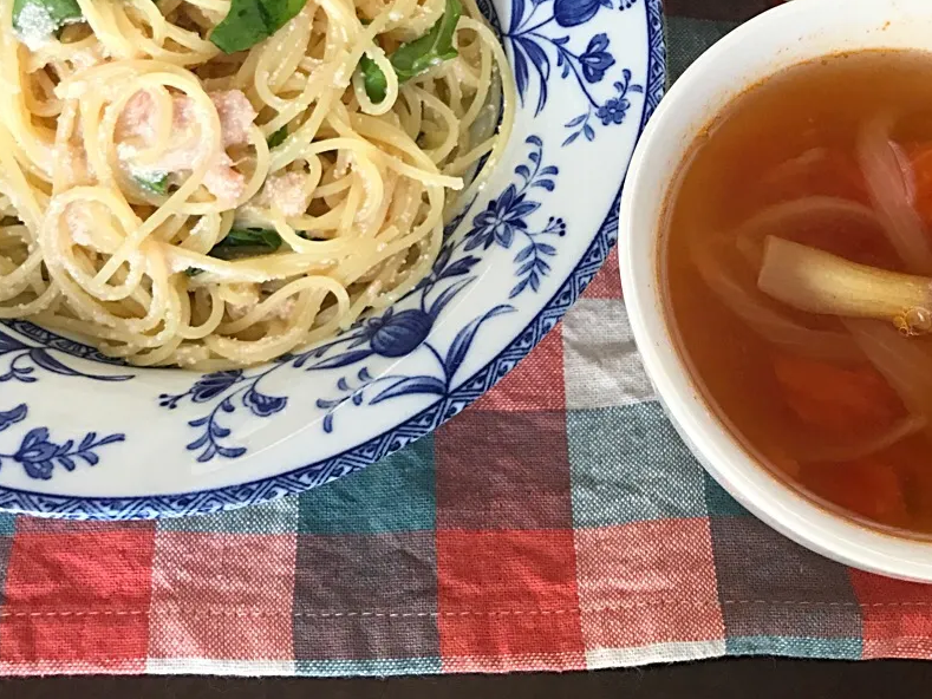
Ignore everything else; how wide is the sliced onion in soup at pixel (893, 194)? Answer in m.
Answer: 0.009m
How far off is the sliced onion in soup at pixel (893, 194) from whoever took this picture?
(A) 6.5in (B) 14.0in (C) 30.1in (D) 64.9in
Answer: B
